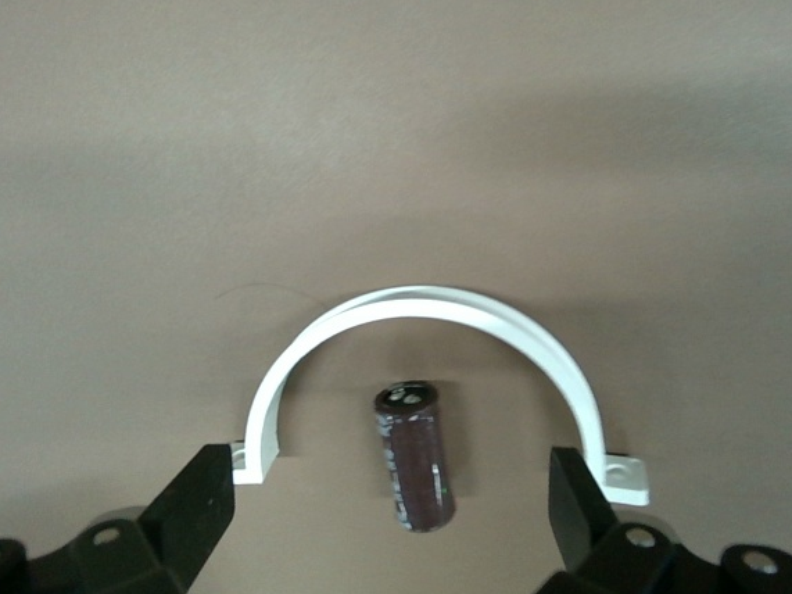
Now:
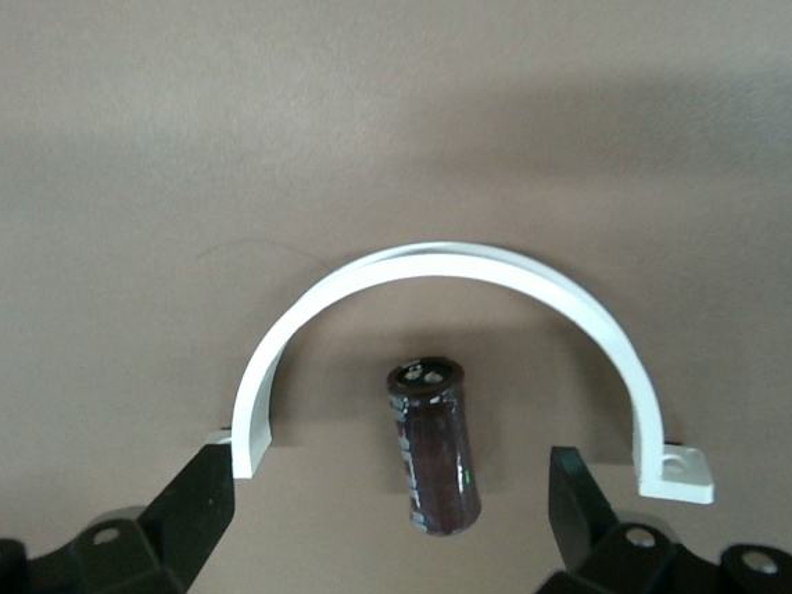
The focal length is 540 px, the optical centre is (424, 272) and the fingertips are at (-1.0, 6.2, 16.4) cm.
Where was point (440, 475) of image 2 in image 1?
[420, 481]
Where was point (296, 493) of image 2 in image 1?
[299, 497]
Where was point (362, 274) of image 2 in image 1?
[354, 313]
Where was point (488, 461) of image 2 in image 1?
[461, 470]
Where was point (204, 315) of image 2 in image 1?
[222, 346]
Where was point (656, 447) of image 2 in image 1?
[599, 458]
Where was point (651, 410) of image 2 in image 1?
[594, 427]
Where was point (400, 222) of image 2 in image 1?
[387, 269]
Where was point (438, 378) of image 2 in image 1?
[417, 399]
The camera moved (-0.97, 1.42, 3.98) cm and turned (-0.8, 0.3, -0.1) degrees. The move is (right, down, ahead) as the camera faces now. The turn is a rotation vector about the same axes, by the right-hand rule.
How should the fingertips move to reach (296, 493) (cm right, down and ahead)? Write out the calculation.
Match in image 1: (299, 497)
Lens distortion: small
With the camera's turn undone = (299, 497) rotated by (0.8, -0.3, 0.1) degrees = (296, 488)
Shift in y = 488 - 493 = -5 px, too small to triangulate
Depth ~ 23.8 cm
Right of the camera = (x - centre x) * depth / focal length = (296 - 424) * 23.8 / 540 = -5.6 cm
Down from the camera = (y - centre y) * depth / focal length = (493 - 272) * 23.8 / 540 = 9.7 cm
From the fingertips = (right, down, depth) - fingertips = (-5.6, 9.7, 23.8) - (-1.0, 6.2, 16.4) = (-4.6, 3.5, 7.4) cm
Would closing now pinch that exact spot? no
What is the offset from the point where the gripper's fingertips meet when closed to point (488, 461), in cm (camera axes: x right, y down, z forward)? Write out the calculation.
Match in image 1: (461, 470)
Lens distortion: small
With the camera's turn undone = (461, 470) rotated by (0.8, -0.3, 0.1) degrees = (458, 461)
Shift in x = 458 - 488 = -30 px
Pixels from centre = 458 - 424 = 34 px
Depth = (focal length * move right - pixels from centre * move ahead) / shift = (540 * (-0.97) - 34 * 3.98) / (-30) = (-523.8 - 135.32) / (-30) = -659.12 / (-30) = 22.0 cm
Right of the camera = (x - centre x) * depth / focal length = (488 - 424) * 22.0 / 540 = 2.6 cm
Down from the camera = (y - centre y) * depth / focal length = (461 - 272) * 22.0 / 540 = 7.7 cm
From the fingertips = (right, down, depth) - fingertips = (2.6, 7.7, 22.0) - (-1.0, 6.2, 16.4) = (3.6, 1.5, 5.6) cm
Would closing now pinch that exact spot? no
